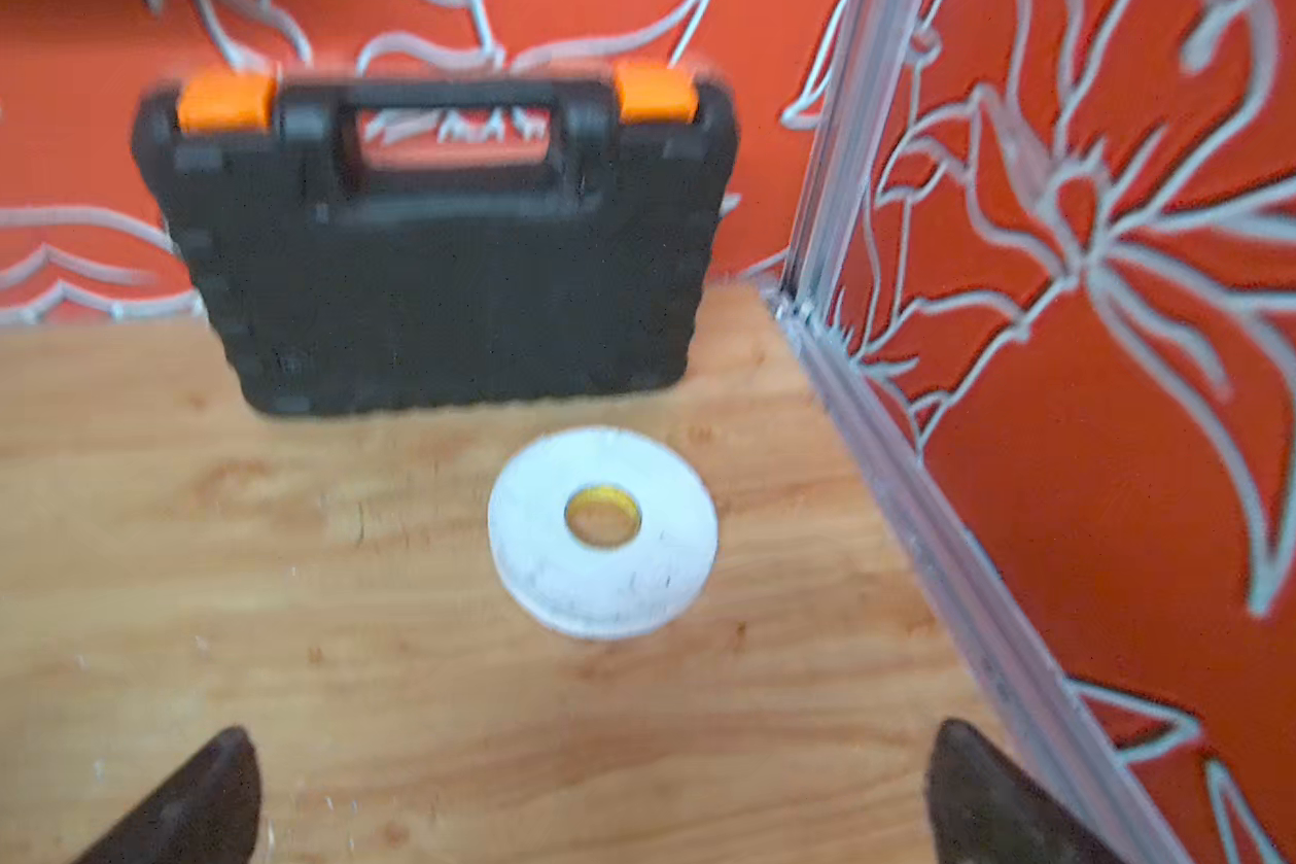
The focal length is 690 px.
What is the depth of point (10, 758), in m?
0.282
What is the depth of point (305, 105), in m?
0.292
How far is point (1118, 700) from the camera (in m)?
0.322
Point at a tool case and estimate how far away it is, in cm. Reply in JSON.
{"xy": [433, 267], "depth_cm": 34.9}
